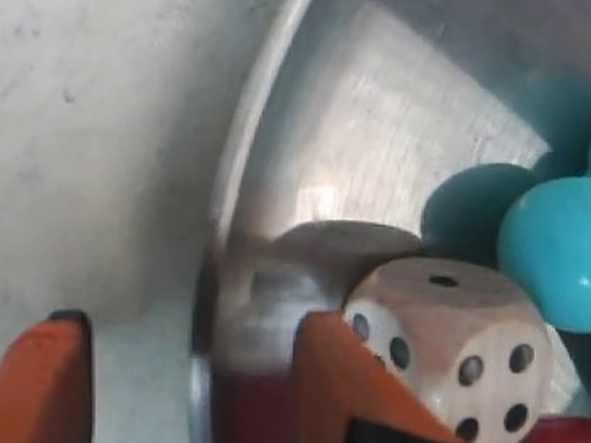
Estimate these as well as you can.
Is a die visible?
Answer: Yep
